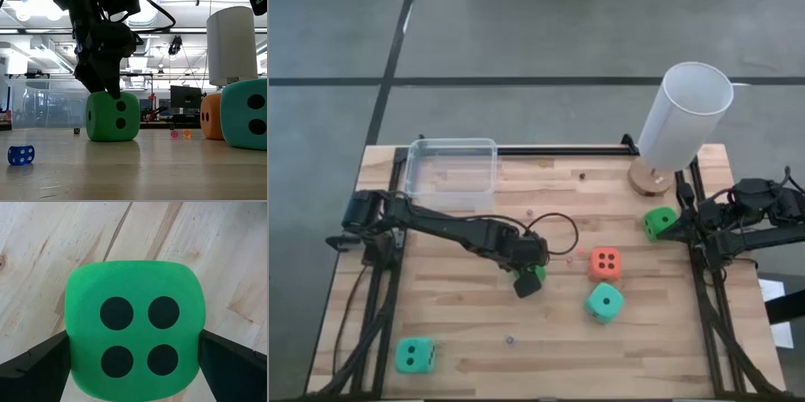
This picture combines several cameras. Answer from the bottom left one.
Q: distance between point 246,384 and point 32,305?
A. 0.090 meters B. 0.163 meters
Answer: B.
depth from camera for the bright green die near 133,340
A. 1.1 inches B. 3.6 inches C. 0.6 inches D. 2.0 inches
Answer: B.
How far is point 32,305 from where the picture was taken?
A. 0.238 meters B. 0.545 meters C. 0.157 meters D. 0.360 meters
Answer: C.
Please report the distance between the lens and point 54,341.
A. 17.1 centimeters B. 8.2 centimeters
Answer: B.
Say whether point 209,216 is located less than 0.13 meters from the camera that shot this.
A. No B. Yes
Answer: A.
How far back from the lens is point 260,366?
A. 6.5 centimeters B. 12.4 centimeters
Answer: A.
